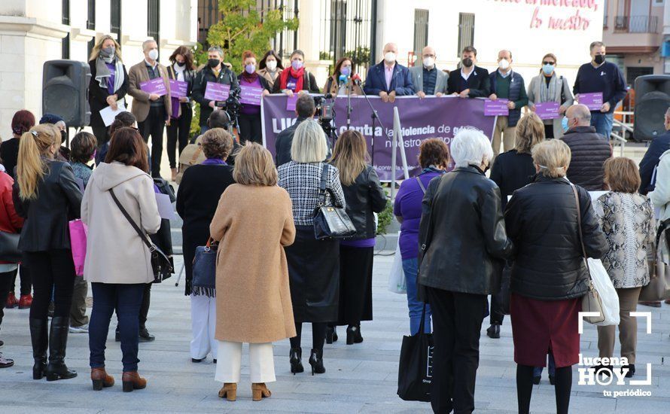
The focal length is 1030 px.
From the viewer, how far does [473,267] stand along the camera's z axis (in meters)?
6.19

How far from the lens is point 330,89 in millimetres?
16156

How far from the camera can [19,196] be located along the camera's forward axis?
7602mm

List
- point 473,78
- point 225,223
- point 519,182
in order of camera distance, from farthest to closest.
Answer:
point 473,78 > point 519,182 > point 225,223

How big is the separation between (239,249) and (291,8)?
2382 centimetres

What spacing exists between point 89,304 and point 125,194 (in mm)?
3489

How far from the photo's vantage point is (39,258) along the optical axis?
759cm

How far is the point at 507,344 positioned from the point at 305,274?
2.27 metres

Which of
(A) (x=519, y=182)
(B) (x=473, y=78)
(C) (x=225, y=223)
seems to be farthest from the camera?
(B) (x=473, y=78)

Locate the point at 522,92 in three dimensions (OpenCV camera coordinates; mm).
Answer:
(2906, -1783, 16078)

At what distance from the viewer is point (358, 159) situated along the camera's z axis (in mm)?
8344

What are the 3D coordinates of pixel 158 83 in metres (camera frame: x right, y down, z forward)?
(-2.61, -1.82, 15.28)

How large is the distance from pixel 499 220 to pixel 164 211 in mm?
2805

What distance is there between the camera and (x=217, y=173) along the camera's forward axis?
7973mm

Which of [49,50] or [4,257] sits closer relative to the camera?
[4,257]

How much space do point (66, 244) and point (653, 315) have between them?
236 inches

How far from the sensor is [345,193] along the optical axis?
27.6ft

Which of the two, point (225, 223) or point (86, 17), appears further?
point (86, 17)

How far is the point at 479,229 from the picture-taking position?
20.4 feet

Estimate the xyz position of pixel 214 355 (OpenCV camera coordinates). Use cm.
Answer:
(-95, 118, 823)

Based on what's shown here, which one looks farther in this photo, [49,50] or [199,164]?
[49,50]

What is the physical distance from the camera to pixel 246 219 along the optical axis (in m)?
6.89

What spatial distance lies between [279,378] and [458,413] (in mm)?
1851
